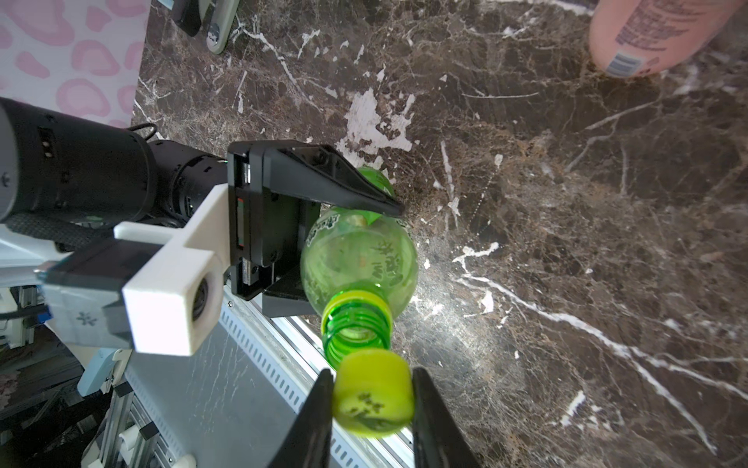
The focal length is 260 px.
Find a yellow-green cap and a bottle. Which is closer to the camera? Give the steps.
Yellow-green cap: pixel (372, 399), depth ≈ 8.0 cm
Bottle: pixel (360, 259), depth ≈ 13.2 cm
Comparison: 8.0 < 13.2
Closer: yellow-green cap
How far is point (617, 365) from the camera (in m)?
0.23
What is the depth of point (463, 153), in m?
0.27
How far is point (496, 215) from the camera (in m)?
0.26
